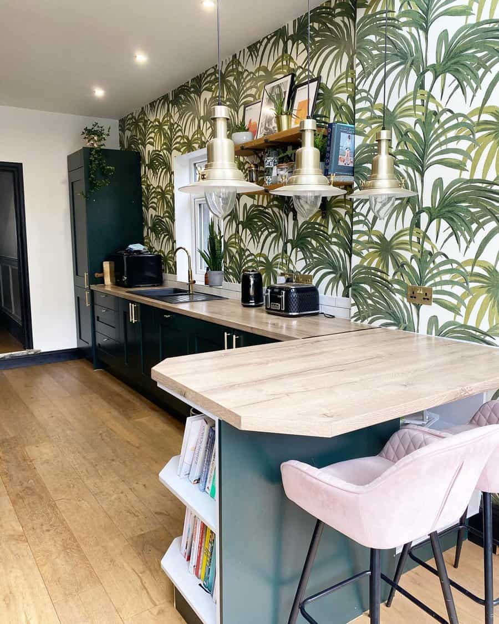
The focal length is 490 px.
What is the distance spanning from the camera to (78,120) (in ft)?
17.1

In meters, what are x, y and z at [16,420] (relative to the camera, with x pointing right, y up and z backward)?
(-1.72, -0.80, -3.62)

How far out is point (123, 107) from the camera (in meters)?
4.93

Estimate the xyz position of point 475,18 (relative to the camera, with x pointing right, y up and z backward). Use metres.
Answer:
(0.91, 1.18, -1.97)

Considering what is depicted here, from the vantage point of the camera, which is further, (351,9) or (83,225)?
(83,225)

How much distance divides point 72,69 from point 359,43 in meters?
2.39

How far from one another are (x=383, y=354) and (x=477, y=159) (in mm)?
901

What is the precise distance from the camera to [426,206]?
2.23 meters

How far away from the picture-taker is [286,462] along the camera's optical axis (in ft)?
4.45

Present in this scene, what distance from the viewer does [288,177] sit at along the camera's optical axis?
113 inches

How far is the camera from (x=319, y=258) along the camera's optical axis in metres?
3.02

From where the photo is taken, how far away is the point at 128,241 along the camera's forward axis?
16.8 feet

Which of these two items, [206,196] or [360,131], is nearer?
[206,196]

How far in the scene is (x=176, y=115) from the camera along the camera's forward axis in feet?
14.5

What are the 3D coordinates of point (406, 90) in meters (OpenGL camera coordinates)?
(0.72, 1.02, -2.27)

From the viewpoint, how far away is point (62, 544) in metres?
2.13

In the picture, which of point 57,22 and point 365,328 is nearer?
point 365,328

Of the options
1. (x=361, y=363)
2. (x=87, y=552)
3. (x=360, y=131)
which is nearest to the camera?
(x=361, y=363)

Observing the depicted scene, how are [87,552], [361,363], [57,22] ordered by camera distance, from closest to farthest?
[361,363]
[87,552]
[57,22]

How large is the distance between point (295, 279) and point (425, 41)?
1.51 meters

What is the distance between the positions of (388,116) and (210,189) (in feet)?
3.75

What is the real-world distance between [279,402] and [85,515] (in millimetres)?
1552

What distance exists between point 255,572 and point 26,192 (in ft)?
15.3
